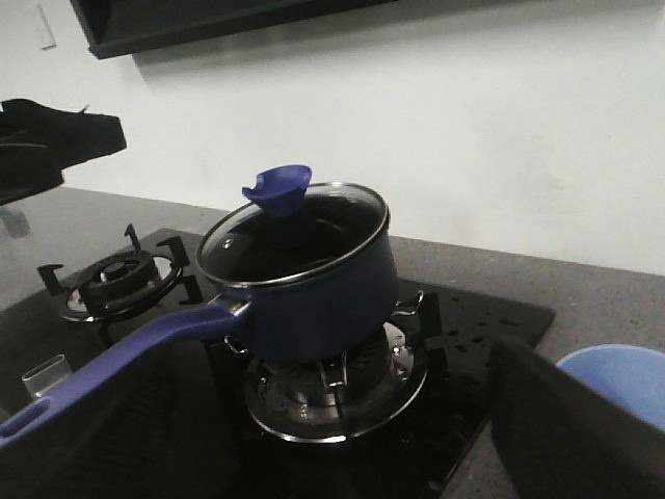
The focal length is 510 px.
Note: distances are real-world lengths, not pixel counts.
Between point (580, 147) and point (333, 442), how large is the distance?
0.377 m

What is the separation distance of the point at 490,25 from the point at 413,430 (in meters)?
0.401

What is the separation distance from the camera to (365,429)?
41.7 cm

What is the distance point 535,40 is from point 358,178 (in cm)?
30.5

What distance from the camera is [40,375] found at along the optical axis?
544 mm

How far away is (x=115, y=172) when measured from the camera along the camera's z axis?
1.260 meters

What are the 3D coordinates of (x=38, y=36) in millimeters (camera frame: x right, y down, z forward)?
(-690, -467, 1188)

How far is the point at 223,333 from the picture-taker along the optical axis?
371mm

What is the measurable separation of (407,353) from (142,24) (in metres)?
0.695

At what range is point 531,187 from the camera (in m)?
0.580

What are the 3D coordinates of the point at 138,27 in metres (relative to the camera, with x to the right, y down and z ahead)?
(-0.327, -0.348, 0.848)

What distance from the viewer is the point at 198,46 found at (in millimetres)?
839

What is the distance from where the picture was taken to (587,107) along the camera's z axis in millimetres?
502

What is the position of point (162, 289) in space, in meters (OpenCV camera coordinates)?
(-0.250, 0.073, 0.733)

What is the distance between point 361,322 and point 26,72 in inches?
51.59

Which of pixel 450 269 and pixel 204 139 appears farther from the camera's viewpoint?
pixel 204 139

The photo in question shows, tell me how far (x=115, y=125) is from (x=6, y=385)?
0.442m

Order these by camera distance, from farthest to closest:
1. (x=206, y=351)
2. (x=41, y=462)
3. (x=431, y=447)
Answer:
(x=206, y=351) > (x=431, y=447) > (x=41, y=462)

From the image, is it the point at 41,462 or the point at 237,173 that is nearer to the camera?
the point at 41,462

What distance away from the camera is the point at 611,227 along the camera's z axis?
1.791ft

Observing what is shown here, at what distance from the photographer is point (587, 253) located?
57.7 centimetres

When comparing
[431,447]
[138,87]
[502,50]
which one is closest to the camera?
[431,447]
